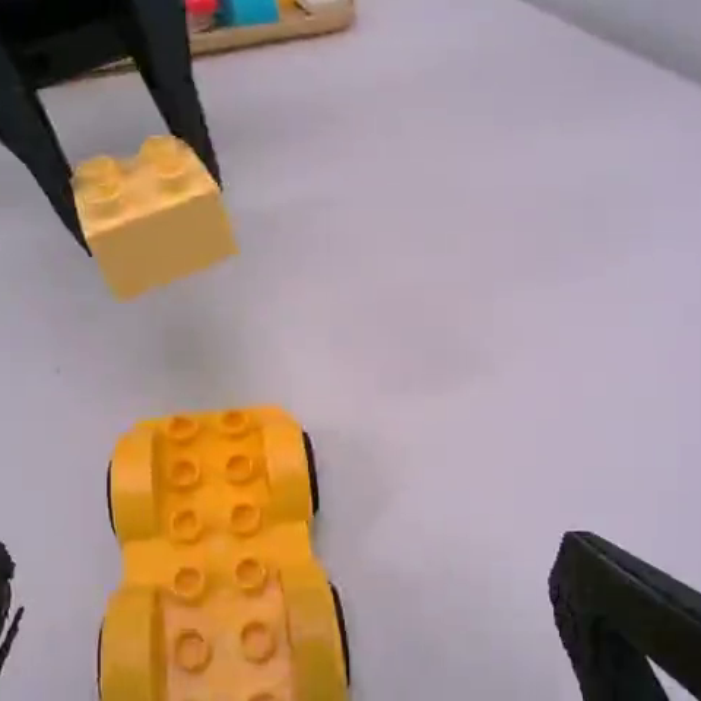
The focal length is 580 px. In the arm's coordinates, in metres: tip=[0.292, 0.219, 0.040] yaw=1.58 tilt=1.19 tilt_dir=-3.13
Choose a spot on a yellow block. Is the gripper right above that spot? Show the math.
Yellow block: pixel (151, 208)
Where the gripper would land: (286, 657)
Error right in the picture ≈ -0.030 m
Error up in the picture ≈ 0.072 m
Picture right, in the arm's axes = (cos(yaw), sin(yaw)) = (cos(1.58), sin(1.58)) = (-0.009, 1.000)
Picture up, in the arm's axes = (-sin(yaw), cos(yaw)) = (-1.000, -0.009)
Move = error right · picture right + error up · picture up = -0.030 · (-0.009, 1.000) + 0.072 · (-1.000, -0.009) = (-0.072, -0.031) m
Target = tip + move = (0.292, 0.219) + (-0.072, -0.031) = (0.220, 0.188) m
Distance to move = √((-0.072)² + (-0.031)²) = 0.078 m
Lined up (within 0.02 m)? 0.078 ≥ 0.02, so no
